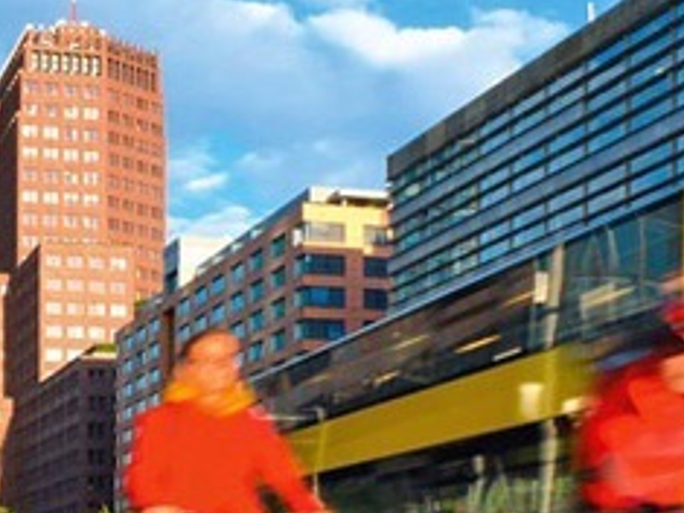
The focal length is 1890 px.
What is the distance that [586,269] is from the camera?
61.3 ft

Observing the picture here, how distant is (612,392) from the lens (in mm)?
6718

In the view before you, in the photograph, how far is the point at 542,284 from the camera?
19.4m

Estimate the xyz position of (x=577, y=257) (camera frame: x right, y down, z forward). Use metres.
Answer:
(2.31, 0.03, 18.91)

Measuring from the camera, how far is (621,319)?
17.9m

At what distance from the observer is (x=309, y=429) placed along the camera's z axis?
25411 millimetres

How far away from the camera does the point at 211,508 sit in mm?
6902

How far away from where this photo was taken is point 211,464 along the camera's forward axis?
697 centimetres

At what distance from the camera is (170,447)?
22.8 ft

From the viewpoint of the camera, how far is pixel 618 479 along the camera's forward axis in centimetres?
658
